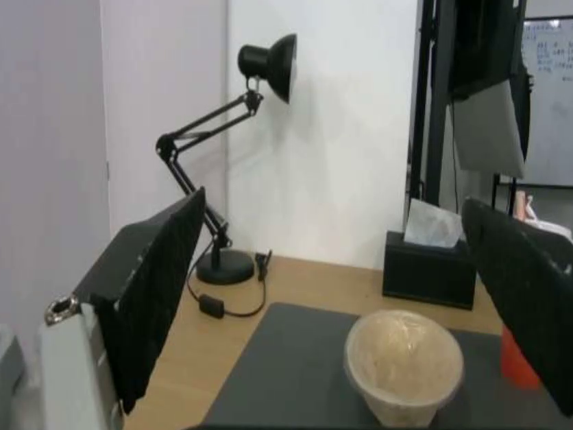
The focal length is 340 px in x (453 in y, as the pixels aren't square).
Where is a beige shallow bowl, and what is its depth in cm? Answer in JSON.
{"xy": [404, 362], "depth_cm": 50.4}
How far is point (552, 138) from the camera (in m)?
2.50
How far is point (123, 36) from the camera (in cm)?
101.7
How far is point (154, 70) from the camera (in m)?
1.01
